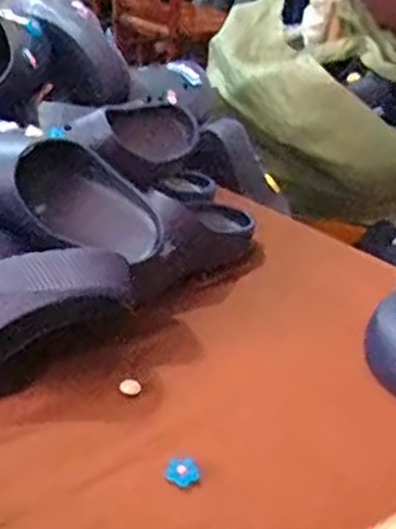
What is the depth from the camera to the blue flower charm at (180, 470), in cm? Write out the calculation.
Edge pixels: (164, 473), (201, 473)
True span parallel to the image plane ≈ 2.8 cm
Span in the image = 201 - 164 = 37 px
Focal length ≈ 710 px
Depth = focal length * true span / span in the image = 710 * 2.8 / 37 = 53.7 cm
